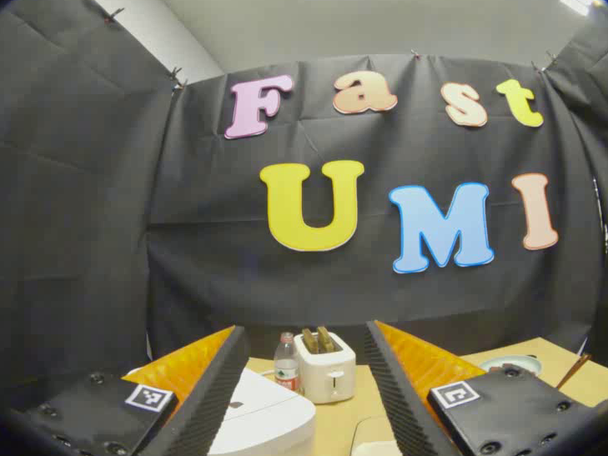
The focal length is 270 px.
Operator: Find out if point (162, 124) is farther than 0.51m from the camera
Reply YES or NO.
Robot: YES
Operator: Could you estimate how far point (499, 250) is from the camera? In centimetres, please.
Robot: approx. 73.2cm
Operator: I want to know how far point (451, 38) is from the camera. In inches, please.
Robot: approx. 67.4in
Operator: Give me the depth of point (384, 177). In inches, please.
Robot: approx. 34.1in
